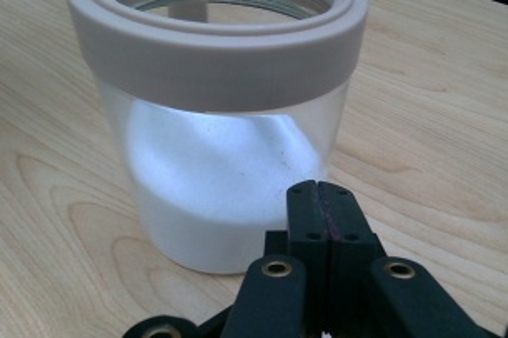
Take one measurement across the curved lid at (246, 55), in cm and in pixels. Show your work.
Actual size ≈ 6.8 cm
Endpoints: (84, 55), (357, 55)
Size in the image = 357 - 84 = 273 px
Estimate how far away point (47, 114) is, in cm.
19.8
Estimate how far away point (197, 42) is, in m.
0.072
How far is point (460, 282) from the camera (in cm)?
14.8
